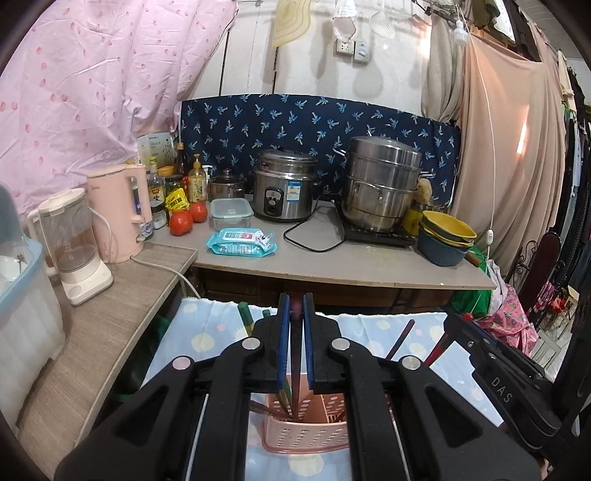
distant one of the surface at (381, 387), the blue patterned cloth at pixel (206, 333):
The blue patterned cloth at pixel (206, 333)
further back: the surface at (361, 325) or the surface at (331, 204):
The surface at (331, 204)
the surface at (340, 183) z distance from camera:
1.091 m
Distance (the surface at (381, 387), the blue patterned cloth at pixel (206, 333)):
0.413 m
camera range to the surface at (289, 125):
0.950 m
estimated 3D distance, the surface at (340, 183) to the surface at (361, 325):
0.782 m
